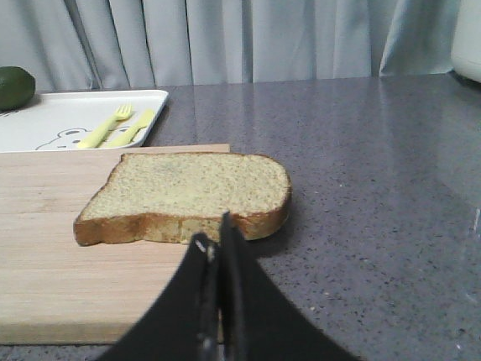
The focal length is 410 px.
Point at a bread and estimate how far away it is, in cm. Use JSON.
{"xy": [196, 194], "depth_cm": 29.0}
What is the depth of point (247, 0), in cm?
72.0
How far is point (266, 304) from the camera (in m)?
0.076
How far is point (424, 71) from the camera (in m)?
0.737
